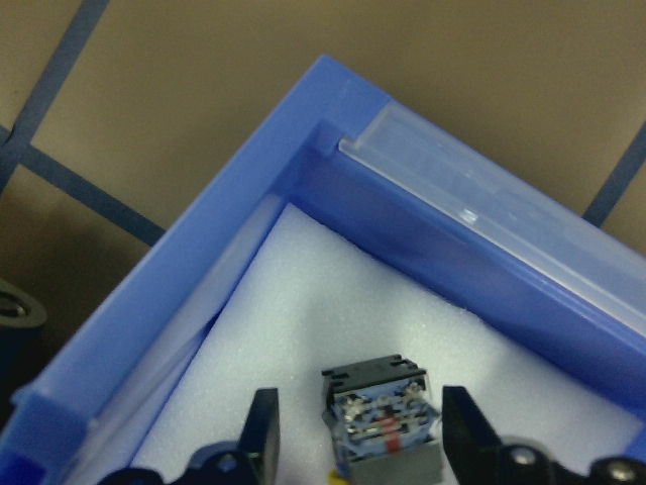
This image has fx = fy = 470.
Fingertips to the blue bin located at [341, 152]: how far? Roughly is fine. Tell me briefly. The blue bin located at [341, 152] sits 9 centimeters from the gripper's fingertips.
